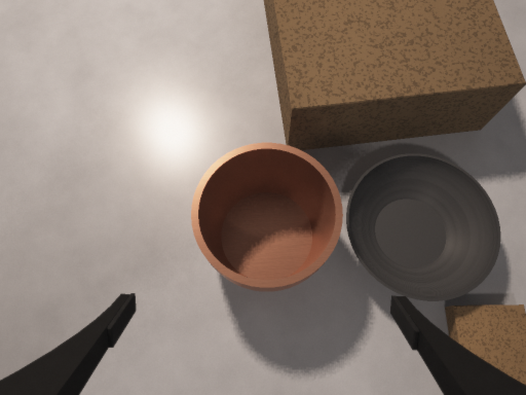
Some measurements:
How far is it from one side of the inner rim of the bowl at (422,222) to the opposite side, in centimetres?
11.4

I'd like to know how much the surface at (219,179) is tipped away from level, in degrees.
88

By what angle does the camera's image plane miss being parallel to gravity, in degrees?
70

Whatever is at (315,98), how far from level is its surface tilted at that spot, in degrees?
0

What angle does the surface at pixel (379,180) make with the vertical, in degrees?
43

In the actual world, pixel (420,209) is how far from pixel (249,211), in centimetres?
14.7

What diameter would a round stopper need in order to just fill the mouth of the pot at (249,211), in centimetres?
9.5

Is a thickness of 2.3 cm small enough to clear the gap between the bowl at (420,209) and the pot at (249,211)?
no

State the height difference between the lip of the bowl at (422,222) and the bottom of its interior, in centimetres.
2.9

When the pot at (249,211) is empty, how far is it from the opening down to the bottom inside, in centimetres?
6.8

